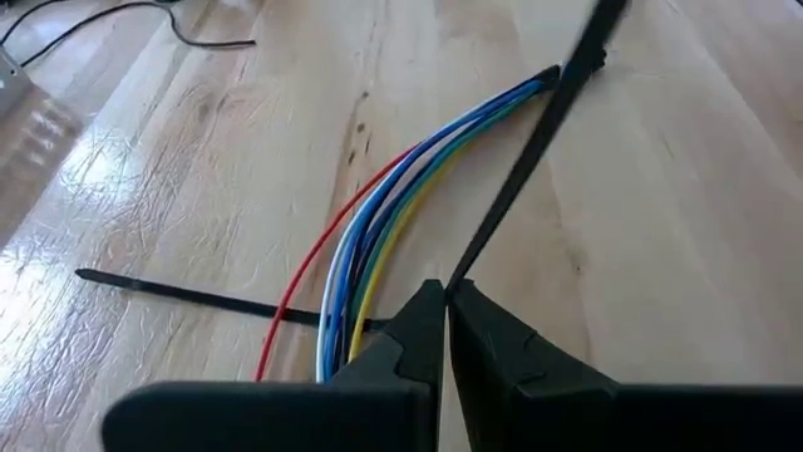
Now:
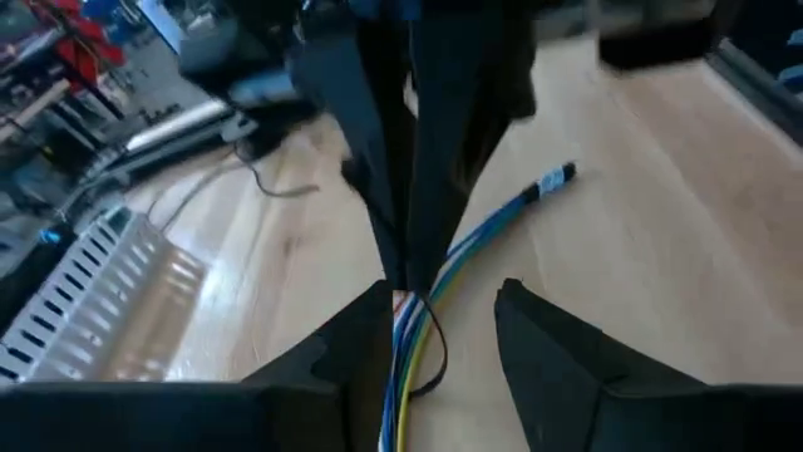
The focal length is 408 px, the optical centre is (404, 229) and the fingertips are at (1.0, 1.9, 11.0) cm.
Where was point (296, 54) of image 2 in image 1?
out of view
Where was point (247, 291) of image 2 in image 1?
[141, 157]
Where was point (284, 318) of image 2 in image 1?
[190, 195]
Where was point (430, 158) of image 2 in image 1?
out of view
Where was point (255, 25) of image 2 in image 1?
out of view
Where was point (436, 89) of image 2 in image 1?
out of view
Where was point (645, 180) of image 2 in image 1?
[689, 84]
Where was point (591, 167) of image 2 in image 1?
[621, 61]
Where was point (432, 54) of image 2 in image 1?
out of view
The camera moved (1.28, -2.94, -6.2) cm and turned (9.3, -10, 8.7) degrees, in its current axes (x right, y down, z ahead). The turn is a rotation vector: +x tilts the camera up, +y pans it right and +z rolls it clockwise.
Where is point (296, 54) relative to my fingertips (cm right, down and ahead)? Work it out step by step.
Same point in image 1: out of view, so can't triangulate
Depth by eye ~ 12.3 cm
Right of the camera = (x - centre x) * depth / focal length = (296 - 404) * 12.3 / 408 = -3.3 cm
Down from the camera = (y - centre y) * depth / focal length = (54 - 229) * 12.3 / 408 = -5.3 cm
From the fingertips = (right, down, depth) - fingertips = (-3.3, -5.3, 12.3) - (1.0, 1.9, 11.0) = (-4.3, -7.2, 1.3) cm
If I closed now, would that point be between the fingertips? no
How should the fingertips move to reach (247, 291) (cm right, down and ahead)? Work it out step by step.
Same point in image 1: (141, 157)
Lens distortion: small
Without the rotation = (141, 157) rotated by (-9.3, 10, -8.7) degrees = (232, 259)
Parallax in y = 259 - 291 = -32 px
Pixels from centre = 259 - 229 = 30 px
Depth = (focal length * move down - pixels from centre * move ahead) / parallax = (408 * (-2.94) - 30 * (-6.2)) / (-32) = (-1199.52 - (-186)) / (-32) = -1013.52 / (-32) = 31.7 cm
Right of the camera = (x - centre x) * depth / focal length = (247 - 404) * 31.7 / 408 = -12.2 cm
Down from the camera = (y - centre y) * depth / focal length = (291 - 229) * 31.7 / 408 = 4.8 cm
From the fingertips = (right, down, depth) - fingertips = (-12.2, 4.8, 31.7) - (1.0, 1.9, 11.0) = (-13.2, 2.9, 20.7) cm
If I closed now, would that point be between the fingertips? no
